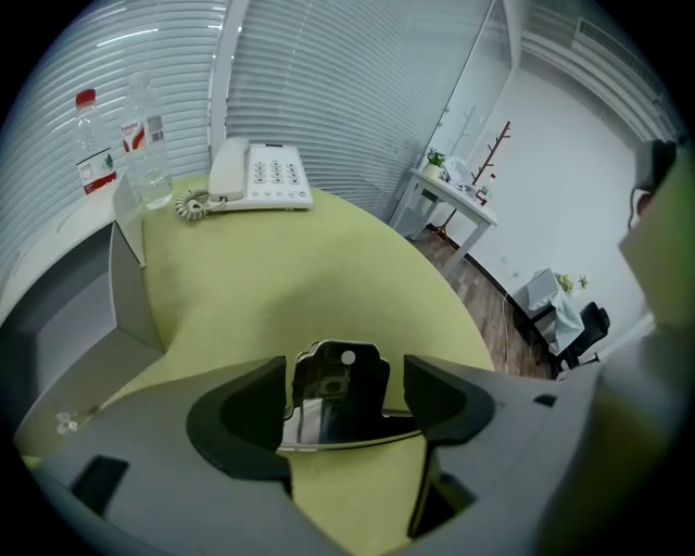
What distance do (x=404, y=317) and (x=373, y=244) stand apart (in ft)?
0.430

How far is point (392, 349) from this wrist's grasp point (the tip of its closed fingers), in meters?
0.061

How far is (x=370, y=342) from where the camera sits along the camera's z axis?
153 millimetres

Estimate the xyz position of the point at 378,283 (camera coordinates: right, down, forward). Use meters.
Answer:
(0.040, 0.008, 0.210)

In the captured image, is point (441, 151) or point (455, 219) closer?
point (441, 151)

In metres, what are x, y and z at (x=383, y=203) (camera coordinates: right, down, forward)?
(0.244, -0.503, 1.041)

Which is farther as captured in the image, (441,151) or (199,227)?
(441,151)

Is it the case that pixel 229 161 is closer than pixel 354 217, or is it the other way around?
pixel 229 161

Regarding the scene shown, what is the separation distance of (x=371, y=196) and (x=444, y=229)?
180.0cm

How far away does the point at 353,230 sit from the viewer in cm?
27.6

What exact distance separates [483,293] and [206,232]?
2725mm

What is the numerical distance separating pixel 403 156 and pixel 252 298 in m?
1.061

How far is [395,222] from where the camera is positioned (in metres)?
1.200

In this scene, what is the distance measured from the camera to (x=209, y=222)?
0.189m

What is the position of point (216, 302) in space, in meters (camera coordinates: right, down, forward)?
(-0.124, 0.023, 0.130)

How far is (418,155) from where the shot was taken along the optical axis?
0.874 meters

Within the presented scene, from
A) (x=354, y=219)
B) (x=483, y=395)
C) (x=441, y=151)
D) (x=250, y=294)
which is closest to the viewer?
(x=483, y=395)

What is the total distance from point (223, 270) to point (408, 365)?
19.4cm

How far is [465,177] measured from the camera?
1098 millimetres

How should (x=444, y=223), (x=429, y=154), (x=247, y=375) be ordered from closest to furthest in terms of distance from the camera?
(x=247, y=375)
(x=429, y=154)
(x=444, y=223)

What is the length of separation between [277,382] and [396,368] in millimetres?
105

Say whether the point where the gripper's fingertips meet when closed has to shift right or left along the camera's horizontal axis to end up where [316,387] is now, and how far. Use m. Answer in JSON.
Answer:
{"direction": "left", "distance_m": 0.027}

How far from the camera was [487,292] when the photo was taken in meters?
1.953

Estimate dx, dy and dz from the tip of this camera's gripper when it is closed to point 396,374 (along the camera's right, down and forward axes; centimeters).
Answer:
(3.7, 3.5, 2.4)

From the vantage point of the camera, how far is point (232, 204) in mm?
199

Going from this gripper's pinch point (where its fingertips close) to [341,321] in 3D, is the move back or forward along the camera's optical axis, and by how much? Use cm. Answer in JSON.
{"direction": "forward", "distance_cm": 5.0}

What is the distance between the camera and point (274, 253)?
0.190 metres
